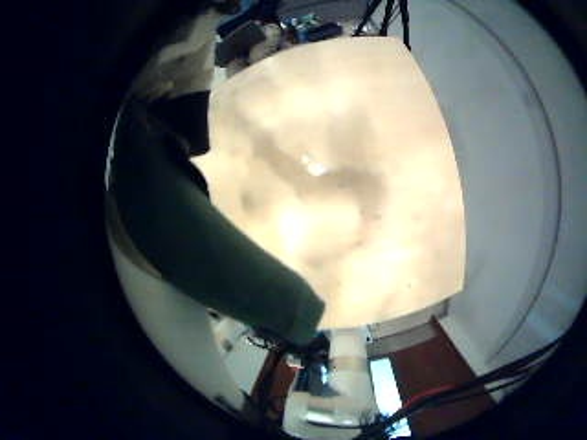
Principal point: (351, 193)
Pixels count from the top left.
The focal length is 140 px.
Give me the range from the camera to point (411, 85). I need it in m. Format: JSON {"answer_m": 0.269}
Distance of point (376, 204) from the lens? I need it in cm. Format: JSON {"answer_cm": 26.6}
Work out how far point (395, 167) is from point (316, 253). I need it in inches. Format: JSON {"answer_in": 9.4}
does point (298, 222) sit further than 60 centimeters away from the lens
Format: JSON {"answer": false}
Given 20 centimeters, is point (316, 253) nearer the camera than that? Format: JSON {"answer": false}
